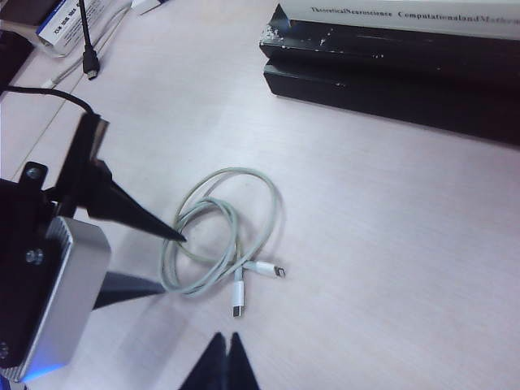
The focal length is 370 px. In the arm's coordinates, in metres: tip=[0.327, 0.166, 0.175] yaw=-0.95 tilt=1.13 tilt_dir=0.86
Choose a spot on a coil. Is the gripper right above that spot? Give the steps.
Coil: at (235, 170)
Going straight down, the gripper lands at: (363, 378)
Offset right in the image ≈ -0.086 m
Offset up in the image ≈ 0.155 m
Image right, in the arm's axes = (cos(yaw), sin(yaw)) = (cos(-0.95), sin(-0.95)) = (0.582, -0.813)
Image up, in the arm's axes = (-sin(yaw), cos(yaw)) = (0.813, 0.582)
Move = offset right × image right + offset up × image up = -0.086 × (0.582, -0.813) + 0.155 × (0.813, 0.582) = (0.076, 0.160) m
Target = tip + move = (0.327, 0.166) + (0.076, 0.160) = (0.403, 0.326) m
Distance to move = √(0.076² + 0.160²) = 0.177 m
Lined up (within 0.02 m)? 0.177 ≥ 0.02, so no
